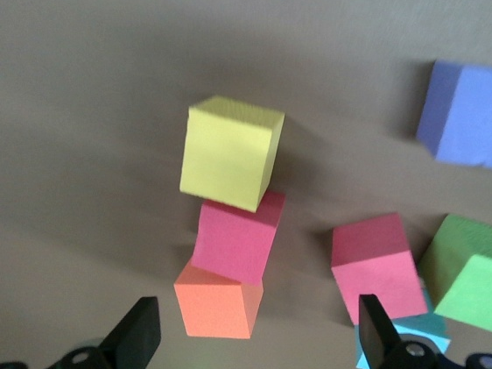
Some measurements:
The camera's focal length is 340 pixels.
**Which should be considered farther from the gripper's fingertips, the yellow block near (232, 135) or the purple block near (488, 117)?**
The purple block.

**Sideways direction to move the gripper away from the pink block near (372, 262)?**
Left.

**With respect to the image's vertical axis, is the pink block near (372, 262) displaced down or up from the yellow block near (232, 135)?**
Down.

